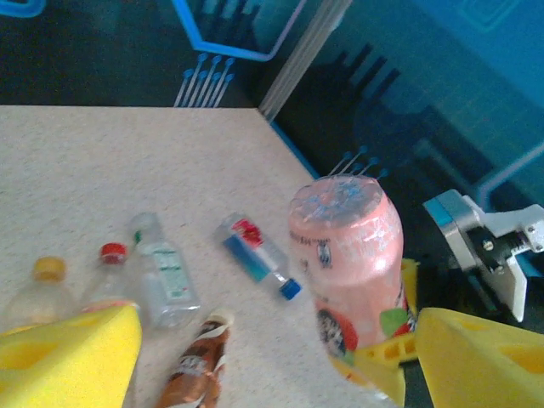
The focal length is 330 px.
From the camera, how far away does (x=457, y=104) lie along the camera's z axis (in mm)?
624

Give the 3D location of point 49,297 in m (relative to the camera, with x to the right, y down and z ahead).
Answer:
(-0.219, 0.093, 0.323)

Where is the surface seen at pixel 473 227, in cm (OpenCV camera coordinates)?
(11.9, 1.4, 19.4)

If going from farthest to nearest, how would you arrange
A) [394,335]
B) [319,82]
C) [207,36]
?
[319,82], [207,36], [394,335]

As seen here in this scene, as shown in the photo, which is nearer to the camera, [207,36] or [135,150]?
[135,150]

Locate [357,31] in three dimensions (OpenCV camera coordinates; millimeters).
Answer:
(187, -378, 719)

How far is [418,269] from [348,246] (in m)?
0.12

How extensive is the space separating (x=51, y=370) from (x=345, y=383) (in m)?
0.52

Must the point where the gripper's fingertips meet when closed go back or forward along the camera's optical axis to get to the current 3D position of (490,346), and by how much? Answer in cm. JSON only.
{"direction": "back", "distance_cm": 2.7}

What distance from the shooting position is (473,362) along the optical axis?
0.07m

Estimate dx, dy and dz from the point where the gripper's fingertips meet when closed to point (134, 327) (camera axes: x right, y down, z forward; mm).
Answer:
(-39, 0, -2)

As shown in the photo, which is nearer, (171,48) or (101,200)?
(101,200)

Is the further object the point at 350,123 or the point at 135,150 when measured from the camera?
the point at 350,123

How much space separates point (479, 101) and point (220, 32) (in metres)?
0.50

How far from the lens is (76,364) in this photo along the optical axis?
0.216 feet

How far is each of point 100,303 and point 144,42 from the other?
440mm

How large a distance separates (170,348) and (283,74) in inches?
26.88

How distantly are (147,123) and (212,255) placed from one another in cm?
30.2

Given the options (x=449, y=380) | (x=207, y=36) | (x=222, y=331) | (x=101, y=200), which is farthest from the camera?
(x=207, y=36)

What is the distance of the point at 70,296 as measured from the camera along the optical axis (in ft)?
1.12

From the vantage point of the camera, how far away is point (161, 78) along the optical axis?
641mm

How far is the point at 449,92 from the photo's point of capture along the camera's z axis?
62.9 cm

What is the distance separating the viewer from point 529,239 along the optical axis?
181mm

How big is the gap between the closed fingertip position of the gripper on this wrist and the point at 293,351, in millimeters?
437

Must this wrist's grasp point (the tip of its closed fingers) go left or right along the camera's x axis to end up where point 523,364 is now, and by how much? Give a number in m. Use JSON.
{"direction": "right", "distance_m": 0.051}

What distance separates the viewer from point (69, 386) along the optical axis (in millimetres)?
64

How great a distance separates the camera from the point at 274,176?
749 mm
